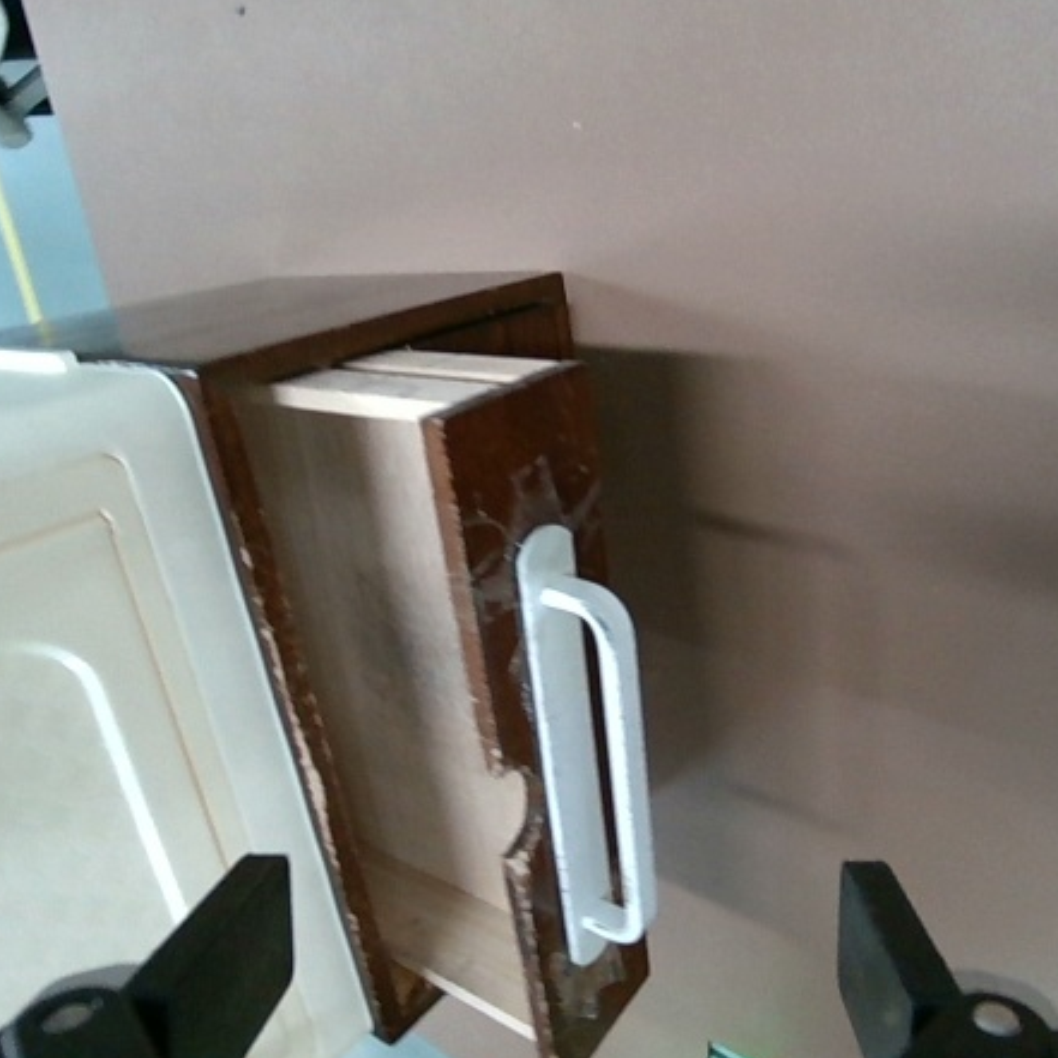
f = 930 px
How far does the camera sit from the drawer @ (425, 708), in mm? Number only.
444

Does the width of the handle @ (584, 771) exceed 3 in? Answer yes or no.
No

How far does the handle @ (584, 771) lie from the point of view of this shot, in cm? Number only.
38.0

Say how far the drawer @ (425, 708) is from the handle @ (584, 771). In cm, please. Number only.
10.2

